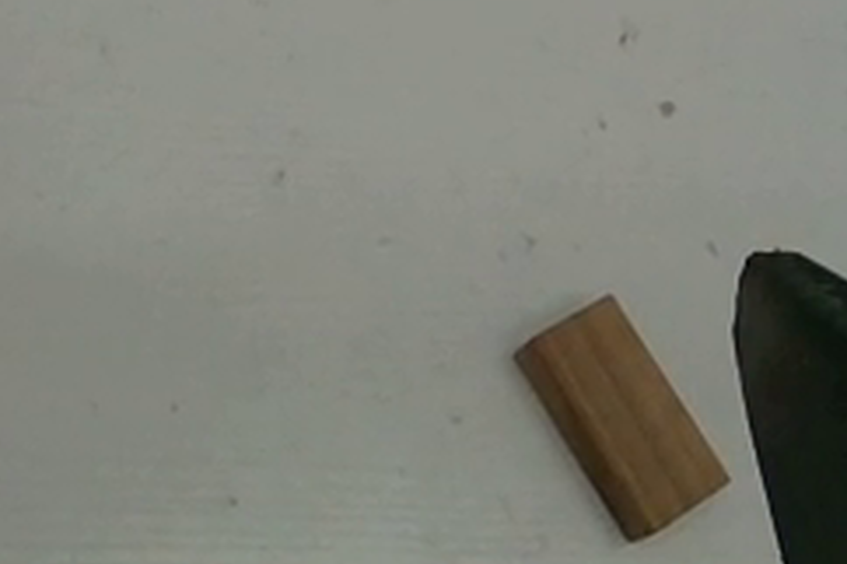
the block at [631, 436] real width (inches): 1.2
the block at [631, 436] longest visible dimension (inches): 2.4
